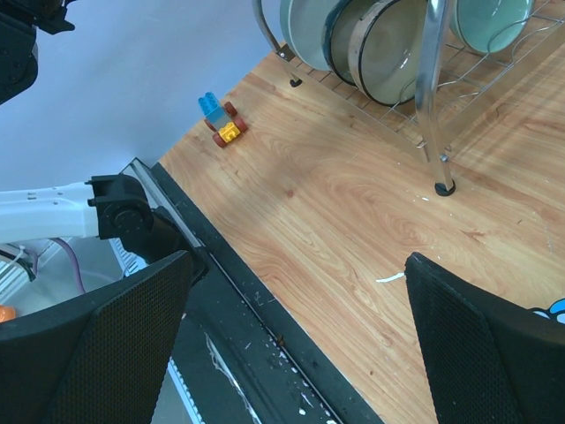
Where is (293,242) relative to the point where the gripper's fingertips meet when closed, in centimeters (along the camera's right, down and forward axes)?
(1.0, 2.2, 36.1)

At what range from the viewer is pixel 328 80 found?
0.65 metres

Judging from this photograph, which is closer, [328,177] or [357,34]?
[357,34]

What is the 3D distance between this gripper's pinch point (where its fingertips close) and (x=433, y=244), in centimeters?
30.6

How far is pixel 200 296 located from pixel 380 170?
30.1 cm

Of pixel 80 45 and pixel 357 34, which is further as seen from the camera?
pixel 80 45

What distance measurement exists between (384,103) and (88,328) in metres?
0.45

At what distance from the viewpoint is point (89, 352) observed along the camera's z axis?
3.38 inches

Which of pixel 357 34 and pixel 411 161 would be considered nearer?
pixel 357 34

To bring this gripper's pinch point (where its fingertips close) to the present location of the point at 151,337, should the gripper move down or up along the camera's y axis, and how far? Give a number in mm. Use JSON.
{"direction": "down", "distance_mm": 19}

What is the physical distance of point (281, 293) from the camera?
47.7cm

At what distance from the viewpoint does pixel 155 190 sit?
0.74 metres

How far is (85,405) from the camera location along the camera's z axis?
8.4cm

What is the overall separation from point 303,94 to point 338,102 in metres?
0.12

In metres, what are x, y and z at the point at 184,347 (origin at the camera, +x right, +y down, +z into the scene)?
(-0.125, 0.176, 0.503)

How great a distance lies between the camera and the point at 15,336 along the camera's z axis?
6.9cm

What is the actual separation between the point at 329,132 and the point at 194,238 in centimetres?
27.0

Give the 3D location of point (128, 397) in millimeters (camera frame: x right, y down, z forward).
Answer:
(-40, 49, 103)

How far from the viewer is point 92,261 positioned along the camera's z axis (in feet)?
2.36

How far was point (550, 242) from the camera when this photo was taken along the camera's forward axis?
1.143 feet

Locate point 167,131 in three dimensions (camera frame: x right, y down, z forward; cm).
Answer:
(-24.8, -17.6, 84.7)

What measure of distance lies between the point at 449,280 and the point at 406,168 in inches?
15.70

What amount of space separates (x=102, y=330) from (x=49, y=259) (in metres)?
0.82

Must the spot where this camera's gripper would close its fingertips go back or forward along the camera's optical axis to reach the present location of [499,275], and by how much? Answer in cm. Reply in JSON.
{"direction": "forward", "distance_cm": 20.9}

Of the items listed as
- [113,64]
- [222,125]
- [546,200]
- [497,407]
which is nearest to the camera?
[497,407]

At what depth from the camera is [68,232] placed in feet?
1.61

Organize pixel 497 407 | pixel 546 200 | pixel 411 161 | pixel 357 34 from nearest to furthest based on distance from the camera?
pixel 497 407, pixel 546 200, pixel 357 34, pixel 411 161
